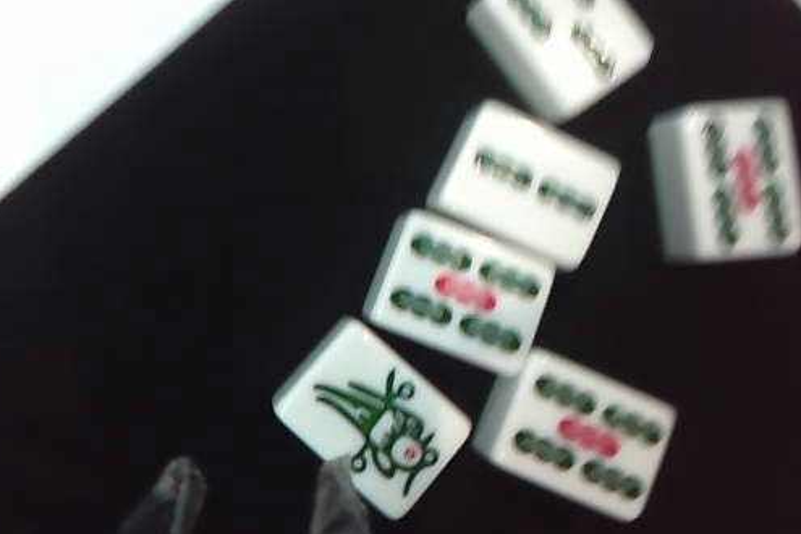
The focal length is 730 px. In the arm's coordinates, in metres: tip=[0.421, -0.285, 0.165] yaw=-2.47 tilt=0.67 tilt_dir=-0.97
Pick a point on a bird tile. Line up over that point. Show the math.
Bird tile: pixel (372, 418)
Where the gripper would land: (269, 403)
Error right in the picture ≈ 0.029 m
Error up in the picture ≈ -0.001 m
Picture right, in the arm's axes = (cos(yaw), sin(yaw)) = (cos(-2.47), sin(-2.47)) = (-0.783, -0.622)
Picture up, in the arm's axes = (-sin(yaw), cos(yaw)) = (0.622, -0.783)
Move = error right × picture right + error up × picture up = 0.029 × (-0.783, -0.622) + (-0.001) × (0.622, -0.783) = (-0.023, -0.017) m
Target = tip + move = (0.421, -0.285) + (-0.023, -0.017) = (0.398, -0.302) m
Distance to move = √((-0.023)² + (-0.017)²) = 0.029 m
Lined up already (within 0.02 m)? 0.029 ≥ 0.02, so no
